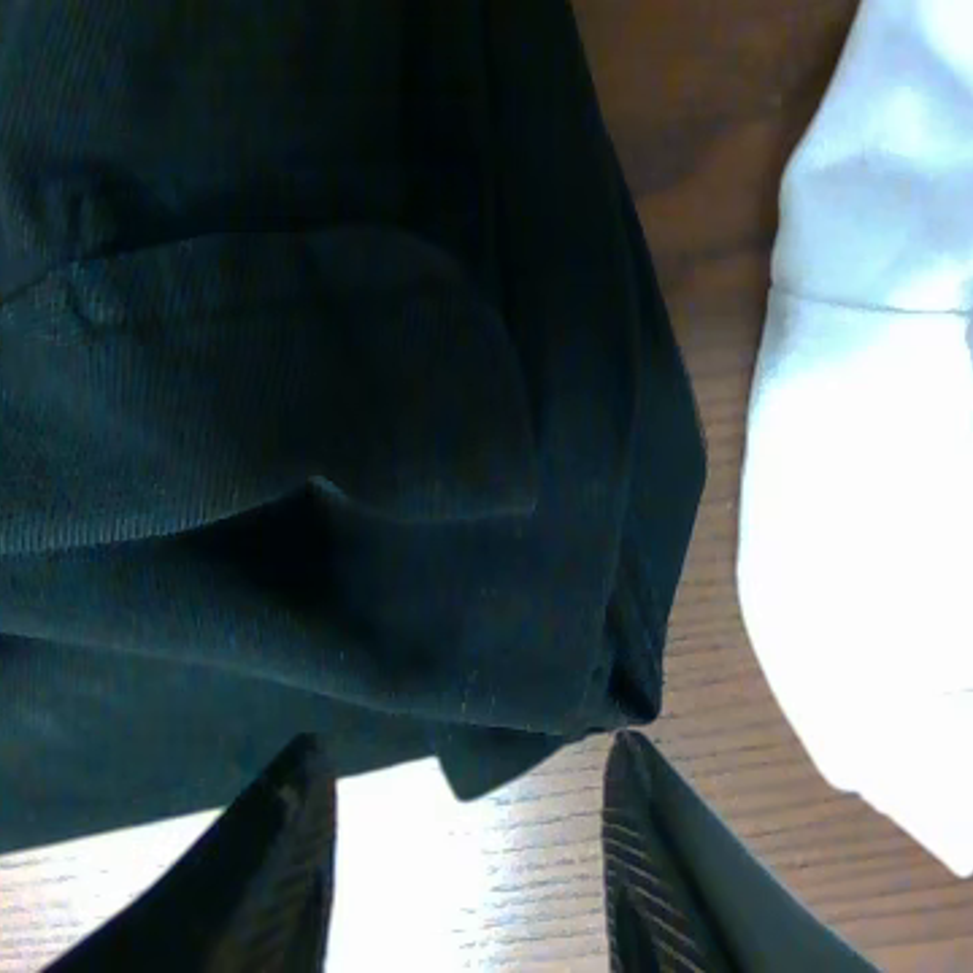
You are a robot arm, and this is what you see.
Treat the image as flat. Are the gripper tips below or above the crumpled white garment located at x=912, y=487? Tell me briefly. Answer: In the image, the gripper tips are below the crumpled white garment located at x=912, y=487.
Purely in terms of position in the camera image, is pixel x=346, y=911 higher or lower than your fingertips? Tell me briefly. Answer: In the camera image, pixel x=346, y=911 appears lower than the fingertips.
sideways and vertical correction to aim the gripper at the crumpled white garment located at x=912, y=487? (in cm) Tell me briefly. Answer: Shift it 7.1 centimeters to the right and 1.2 centimeters up.
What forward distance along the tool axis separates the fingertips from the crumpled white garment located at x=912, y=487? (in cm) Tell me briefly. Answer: Around 5.7 centimeters to go.
